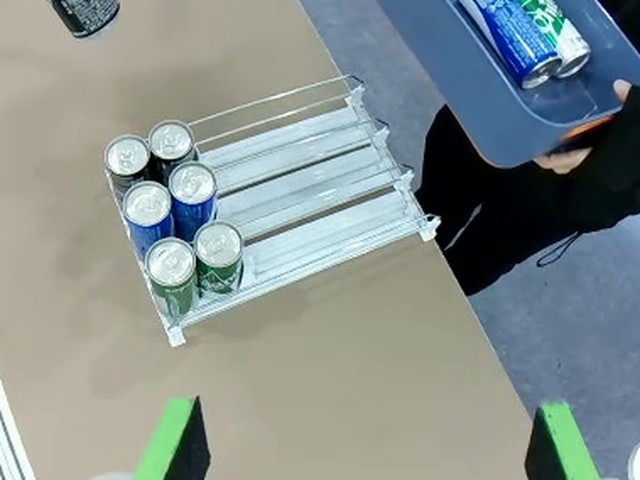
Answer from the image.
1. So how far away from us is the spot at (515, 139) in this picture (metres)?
0.538 m
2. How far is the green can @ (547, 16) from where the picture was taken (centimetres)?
59.1 cm
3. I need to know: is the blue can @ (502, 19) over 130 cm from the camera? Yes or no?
no
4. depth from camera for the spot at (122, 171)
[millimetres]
656 mm
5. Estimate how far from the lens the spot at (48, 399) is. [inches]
26.2 in
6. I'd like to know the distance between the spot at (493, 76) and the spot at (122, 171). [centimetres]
40.8 cm
